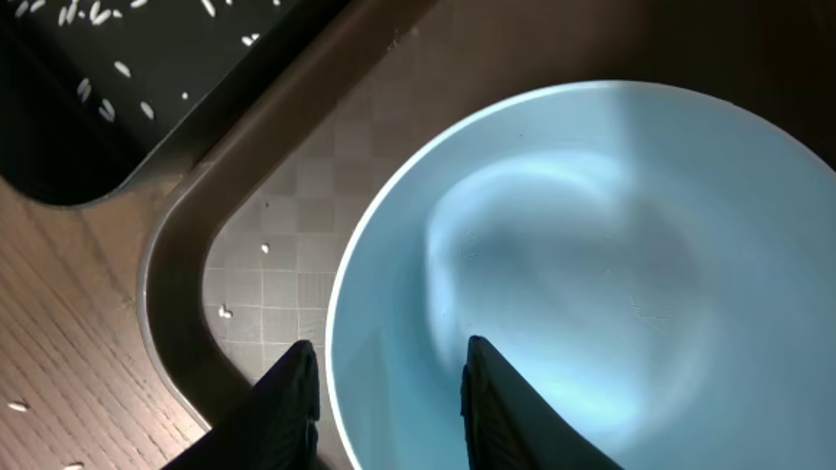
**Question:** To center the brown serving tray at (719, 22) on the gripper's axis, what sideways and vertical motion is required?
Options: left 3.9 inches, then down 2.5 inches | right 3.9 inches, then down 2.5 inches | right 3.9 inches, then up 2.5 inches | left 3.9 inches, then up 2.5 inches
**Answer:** right 3.9 inches, then up 2.5 inches

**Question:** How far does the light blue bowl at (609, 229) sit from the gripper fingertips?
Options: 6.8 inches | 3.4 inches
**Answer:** 3.4 inches

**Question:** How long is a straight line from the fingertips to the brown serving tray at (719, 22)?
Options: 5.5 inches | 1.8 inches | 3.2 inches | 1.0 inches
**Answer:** 5.5 inches

